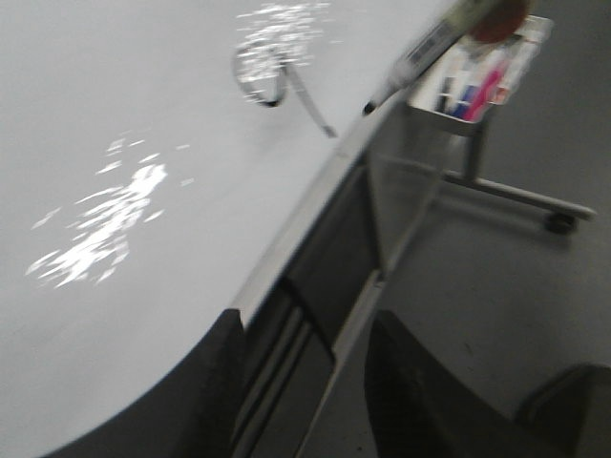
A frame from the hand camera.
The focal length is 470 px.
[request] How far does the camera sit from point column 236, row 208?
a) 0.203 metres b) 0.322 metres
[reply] b) 0.322 metres
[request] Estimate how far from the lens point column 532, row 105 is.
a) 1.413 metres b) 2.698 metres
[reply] a) 1.413 metres
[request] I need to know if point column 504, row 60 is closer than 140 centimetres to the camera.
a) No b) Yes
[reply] b) Yes
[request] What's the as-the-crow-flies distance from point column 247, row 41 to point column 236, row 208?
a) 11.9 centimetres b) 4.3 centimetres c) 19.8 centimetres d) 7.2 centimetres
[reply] a) 11.9 centimetres
